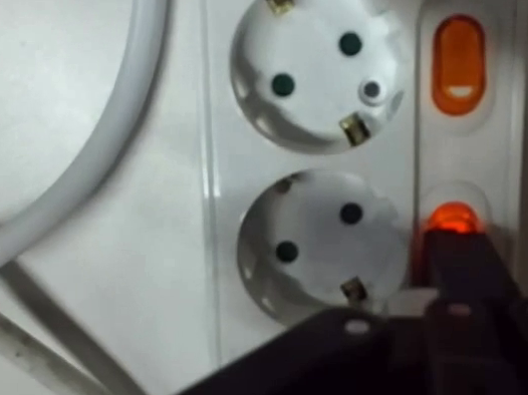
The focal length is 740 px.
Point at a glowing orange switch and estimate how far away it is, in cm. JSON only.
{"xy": [455, 219], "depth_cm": 16.8}
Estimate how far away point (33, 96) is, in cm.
19.1
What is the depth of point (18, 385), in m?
0.21
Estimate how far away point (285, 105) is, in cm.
16.8
